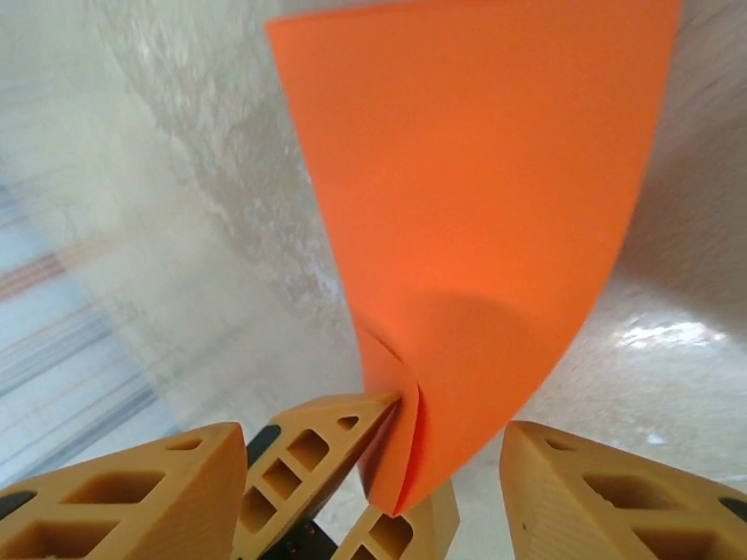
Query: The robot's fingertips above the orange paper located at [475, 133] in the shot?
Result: No.
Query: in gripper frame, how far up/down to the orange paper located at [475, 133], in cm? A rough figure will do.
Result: Up by 6 cm.
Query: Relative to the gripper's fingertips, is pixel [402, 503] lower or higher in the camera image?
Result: Lower.
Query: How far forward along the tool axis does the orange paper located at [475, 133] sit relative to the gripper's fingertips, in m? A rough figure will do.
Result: ~0.03 m.
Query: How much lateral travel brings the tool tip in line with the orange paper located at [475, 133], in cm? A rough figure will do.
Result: Right by 2 cm.
